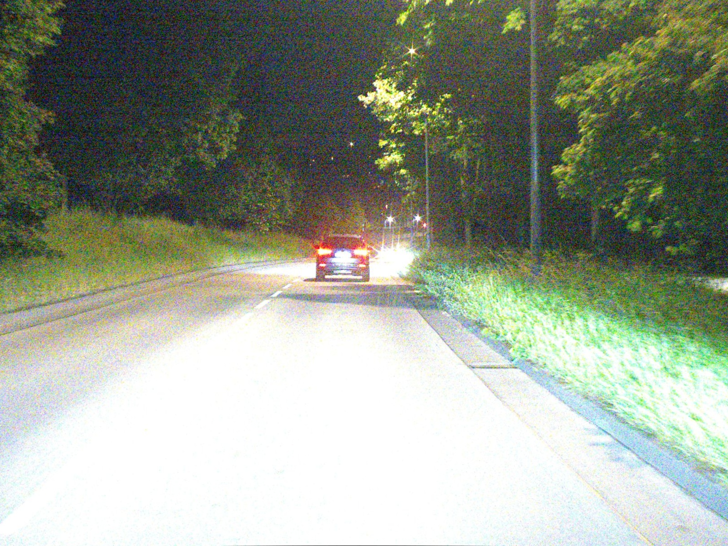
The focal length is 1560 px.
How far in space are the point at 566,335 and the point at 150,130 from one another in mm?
37876

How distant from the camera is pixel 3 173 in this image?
29453 millimetres

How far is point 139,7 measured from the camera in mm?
54070

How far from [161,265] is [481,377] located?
27682mm

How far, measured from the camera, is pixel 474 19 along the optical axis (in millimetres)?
26335

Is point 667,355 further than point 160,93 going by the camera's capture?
No

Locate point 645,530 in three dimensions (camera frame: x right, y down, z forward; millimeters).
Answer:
(1466, 1332, 8126)

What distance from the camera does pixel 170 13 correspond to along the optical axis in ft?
180

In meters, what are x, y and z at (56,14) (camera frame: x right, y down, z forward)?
(-4.86, -4.06, 24.56)

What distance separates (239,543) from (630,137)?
710 centimetres

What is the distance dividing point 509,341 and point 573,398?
609 centimetres

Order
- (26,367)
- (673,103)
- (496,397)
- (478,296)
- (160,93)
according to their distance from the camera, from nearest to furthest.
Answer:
(673,103), (496,397), (26,367), (478,296), (160,93)

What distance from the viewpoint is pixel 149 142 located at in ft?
174

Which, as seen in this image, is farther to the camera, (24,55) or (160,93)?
(160,93)

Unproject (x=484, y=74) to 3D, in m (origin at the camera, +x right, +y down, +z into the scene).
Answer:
(3.58, -5.84, 46.21)

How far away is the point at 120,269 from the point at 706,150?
25.9m

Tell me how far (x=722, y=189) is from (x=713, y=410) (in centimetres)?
625

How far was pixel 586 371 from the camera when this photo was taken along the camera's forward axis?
45.3ft

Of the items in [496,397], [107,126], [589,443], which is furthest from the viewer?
[107,126]

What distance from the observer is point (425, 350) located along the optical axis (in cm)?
2078

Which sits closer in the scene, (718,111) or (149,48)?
(718,111)

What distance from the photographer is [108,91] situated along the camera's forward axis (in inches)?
2076

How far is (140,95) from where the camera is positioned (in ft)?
173
